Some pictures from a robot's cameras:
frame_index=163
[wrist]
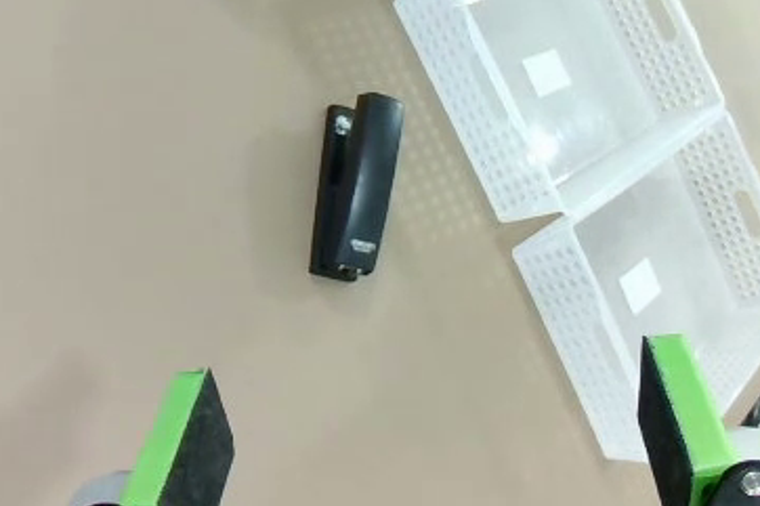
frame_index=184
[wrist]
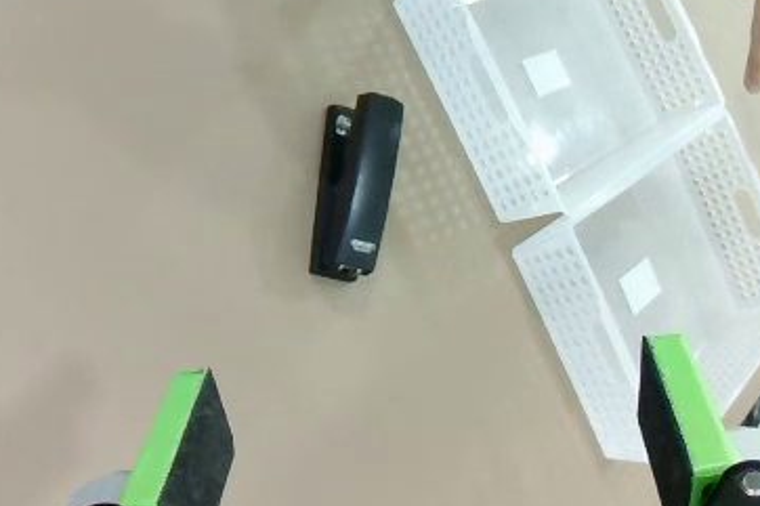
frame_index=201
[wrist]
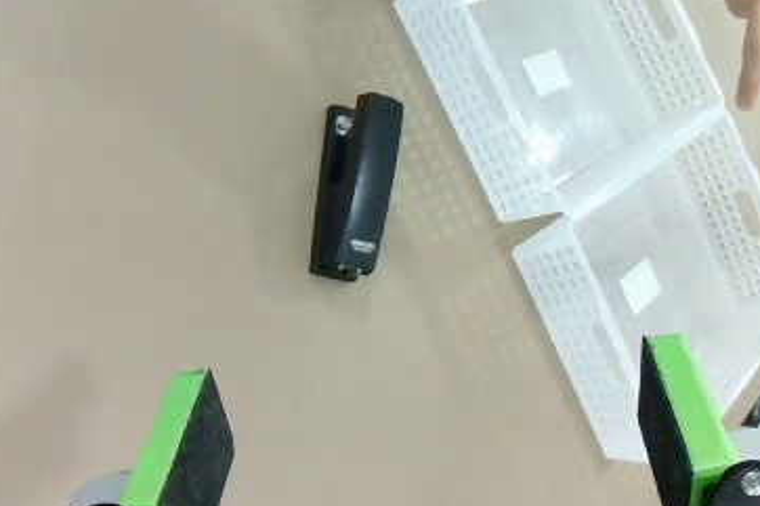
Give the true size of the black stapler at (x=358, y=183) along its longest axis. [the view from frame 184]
11.6 cm
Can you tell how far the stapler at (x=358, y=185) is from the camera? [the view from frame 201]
46.1 cm
